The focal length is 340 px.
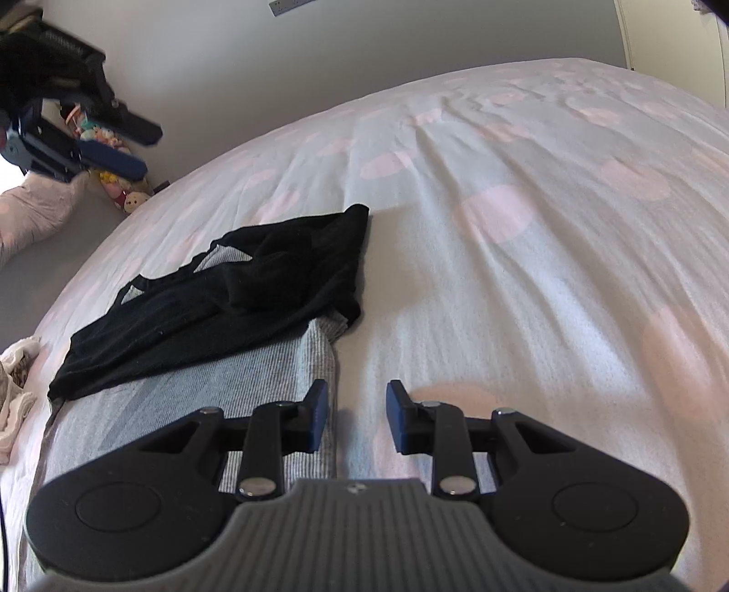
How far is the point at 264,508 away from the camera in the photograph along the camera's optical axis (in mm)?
49

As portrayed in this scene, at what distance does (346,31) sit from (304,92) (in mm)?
388

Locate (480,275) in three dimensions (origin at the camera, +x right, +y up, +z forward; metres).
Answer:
(0.075, 0.019, 0.200)

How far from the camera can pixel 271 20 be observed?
1.176m

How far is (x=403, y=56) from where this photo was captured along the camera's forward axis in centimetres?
130.1

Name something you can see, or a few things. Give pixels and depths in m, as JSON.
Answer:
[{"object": "grey-and-black shirt", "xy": [255, 291], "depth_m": 0.237}, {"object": "dotted bed sheet", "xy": [523, 254], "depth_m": 0.199}]

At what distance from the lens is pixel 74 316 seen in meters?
0.471

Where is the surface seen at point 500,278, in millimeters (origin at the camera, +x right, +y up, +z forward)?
(86, 17, 193)

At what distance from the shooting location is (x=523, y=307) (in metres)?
0.172

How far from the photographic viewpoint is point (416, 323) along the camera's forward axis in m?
0.192

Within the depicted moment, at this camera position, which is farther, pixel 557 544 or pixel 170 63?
pixel 170 63

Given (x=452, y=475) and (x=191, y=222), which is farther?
(x=191, y=222)

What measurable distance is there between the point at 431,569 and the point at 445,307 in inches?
6.46

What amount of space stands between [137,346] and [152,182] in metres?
2.036

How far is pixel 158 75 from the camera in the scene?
130.5cm

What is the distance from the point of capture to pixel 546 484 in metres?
0.052

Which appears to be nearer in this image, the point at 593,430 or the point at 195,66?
the point at 593,430

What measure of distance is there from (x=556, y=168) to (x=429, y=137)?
7.58 inches
